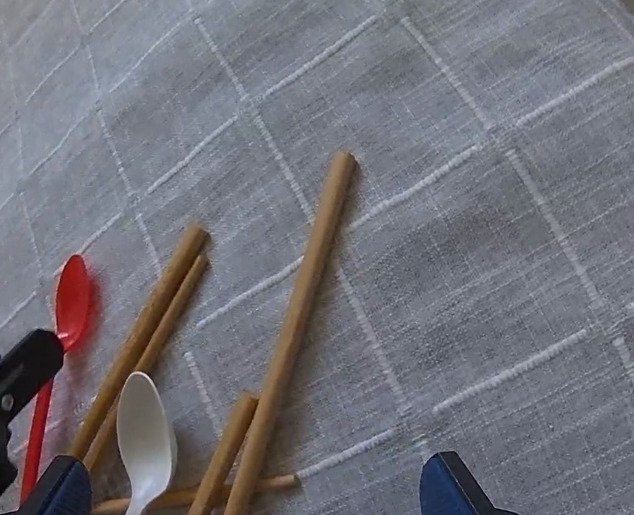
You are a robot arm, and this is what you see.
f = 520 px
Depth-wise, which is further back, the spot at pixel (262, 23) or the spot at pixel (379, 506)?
The spot at pixel (262, 23)
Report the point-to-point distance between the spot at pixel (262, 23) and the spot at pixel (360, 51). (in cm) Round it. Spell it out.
Five centimetres
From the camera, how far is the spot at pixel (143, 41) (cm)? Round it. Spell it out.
Twenty-five centimetres
